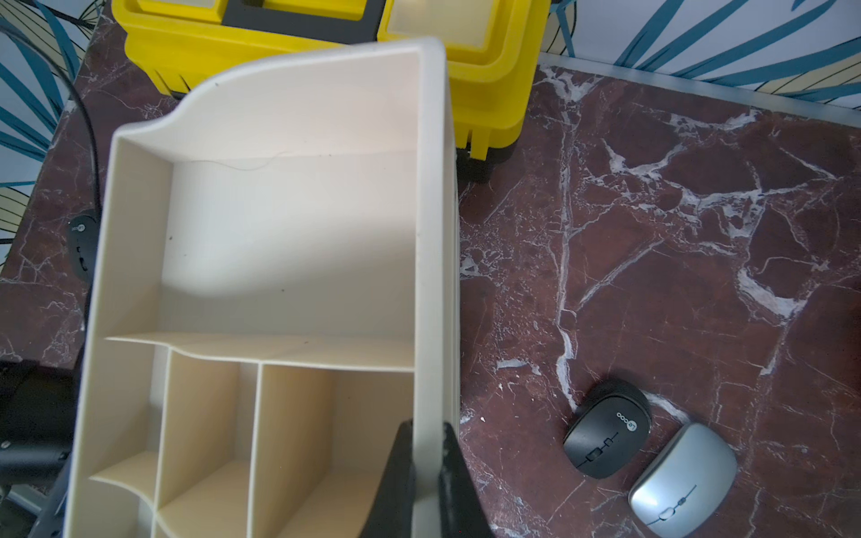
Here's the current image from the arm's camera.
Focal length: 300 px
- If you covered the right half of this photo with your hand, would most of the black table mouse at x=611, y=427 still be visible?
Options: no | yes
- no
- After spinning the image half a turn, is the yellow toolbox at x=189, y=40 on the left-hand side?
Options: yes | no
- no
